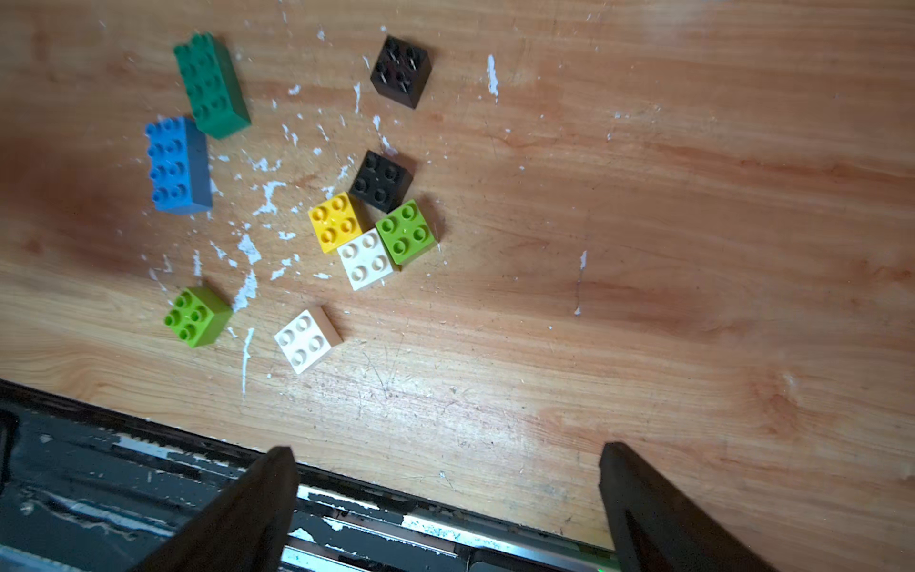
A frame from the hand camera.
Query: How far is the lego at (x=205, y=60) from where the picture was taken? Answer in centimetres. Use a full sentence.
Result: The lego at (x=205, y=60) appears at a camera distance of 24.3 cm.
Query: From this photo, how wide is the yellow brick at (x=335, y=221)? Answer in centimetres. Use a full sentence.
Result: The span of the yellow brick at (x=335, y=221) from edge to edge is 3.2 cm.
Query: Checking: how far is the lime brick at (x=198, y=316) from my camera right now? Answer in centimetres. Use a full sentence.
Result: From the lens, the lime brick at (x=198, y=316) is about 23.7 cm away.
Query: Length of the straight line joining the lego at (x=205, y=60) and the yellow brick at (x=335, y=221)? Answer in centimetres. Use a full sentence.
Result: A string stretched from the lego at (x=205, y=60) to the yellow brick at (x=335, y=221) would measure 15.6 cm.
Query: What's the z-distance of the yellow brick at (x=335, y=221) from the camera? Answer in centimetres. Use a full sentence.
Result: Relative to the camera, the yellow brick at (x=335, y=221) sits at a depth of 22.9 cm.
